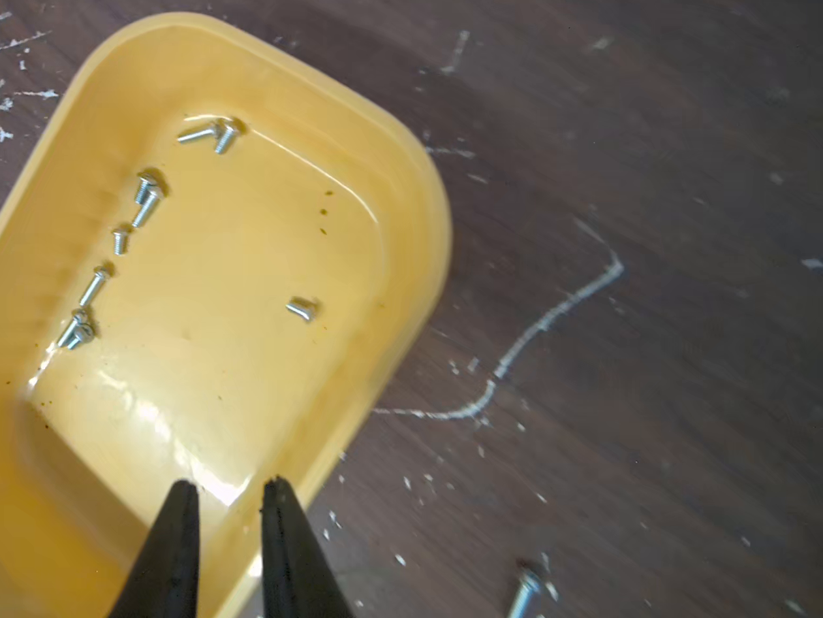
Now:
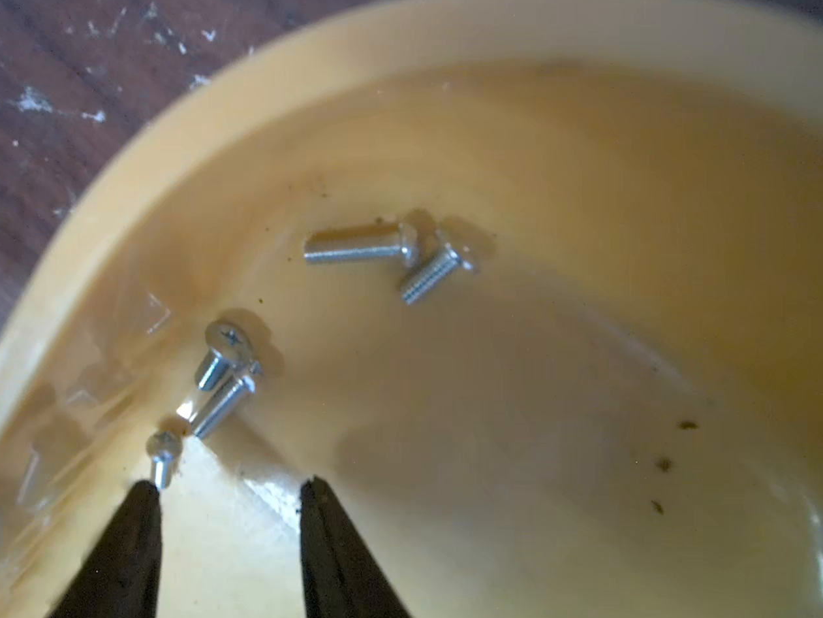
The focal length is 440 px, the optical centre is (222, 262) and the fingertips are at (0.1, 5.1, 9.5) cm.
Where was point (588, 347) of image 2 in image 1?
[288, 165]
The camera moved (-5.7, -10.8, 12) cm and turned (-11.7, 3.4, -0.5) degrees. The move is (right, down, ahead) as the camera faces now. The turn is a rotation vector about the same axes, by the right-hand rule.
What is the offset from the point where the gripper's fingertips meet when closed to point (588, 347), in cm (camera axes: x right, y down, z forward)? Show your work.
Same point in image 1: (288, 165)
Lens distortion: small
With the camera's turn undone = (288, 165) rotated by (11.7, -3.4, 0.5) degrees = (266, 67)
Disparity in x = 266 - 588 = -322 px
Pixels from centre = 266 - 222 = 44 px
Depth = (focal length * move right - pixels from centre * move ahead) / disparity = (440 * (-5.7) - 44 * 12) / (-322) = (-2508 - 528) / (-322) = -3036 / (-322) = 9.4 cm
Right of the camera = (x - centre x) * depth / focal length = (588 - 222) * 9.4 / 440 = 7.8 cm
Down from the camera = (y - centre y) * depth / focal length = (347 - 262) * 9.4 / 440 = 1.8 cm
From the fingertips = (right, down, depth) - fingertips = (7.8, 1.8, 9.4) - (0.1, 5.1, 9.5) = (7.7, -3.3, -0.1) cm
Would the fingertips close on that exact spot? no
